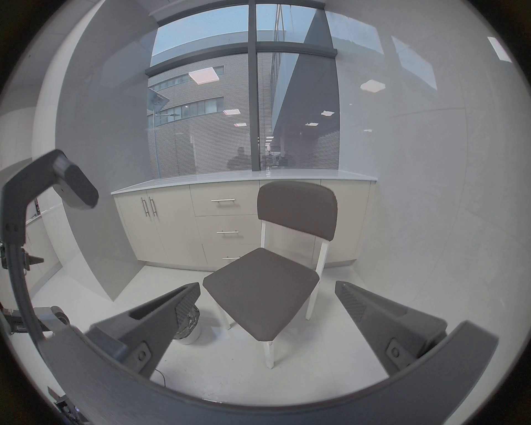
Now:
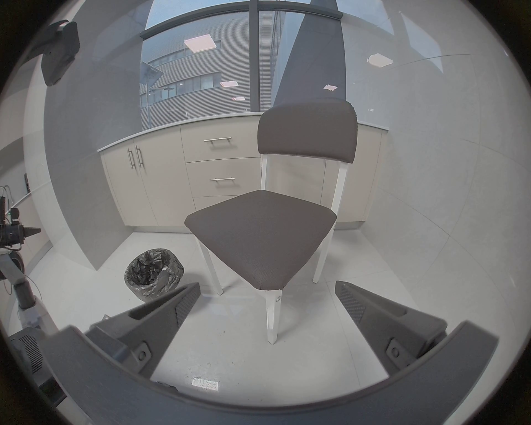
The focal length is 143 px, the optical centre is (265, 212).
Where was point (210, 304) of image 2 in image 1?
[220, 337]
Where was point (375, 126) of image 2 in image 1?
[363, 179]
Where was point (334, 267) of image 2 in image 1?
[325, 304]
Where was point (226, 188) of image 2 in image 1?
[231, 238]
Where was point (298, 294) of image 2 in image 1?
[292, 329]
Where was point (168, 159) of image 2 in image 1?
[179, 211]
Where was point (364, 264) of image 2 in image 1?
hidden
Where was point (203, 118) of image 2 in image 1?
[210, 180]
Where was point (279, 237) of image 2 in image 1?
[272, 303]
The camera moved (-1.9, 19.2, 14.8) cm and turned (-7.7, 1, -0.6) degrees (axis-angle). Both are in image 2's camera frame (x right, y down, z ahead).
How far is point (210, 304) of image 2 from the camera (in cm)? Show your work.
Match in image 1: (220, 337)
Lens distortion: too large to triangulate
Depth ≈ 58.5 cm
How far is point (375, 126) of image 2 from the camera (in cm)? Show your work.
Match in image 1: (363, 179)
Lens distortion: too large to triangulate
Depth ≈ 64.6 cm
